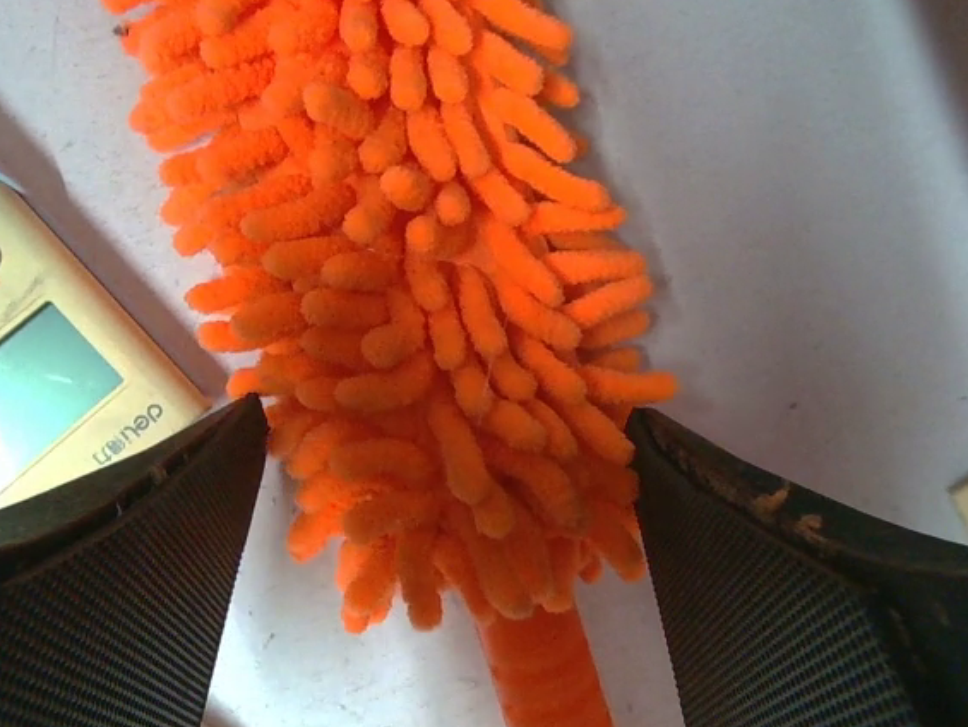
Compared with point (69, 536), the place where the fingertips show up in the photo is higher.
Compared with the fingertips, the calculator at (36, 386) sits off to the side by 86mm left.
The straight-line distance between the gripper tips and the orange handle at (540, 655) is 54mm.
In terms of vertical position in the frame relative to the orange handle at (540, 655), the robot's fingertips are further up.
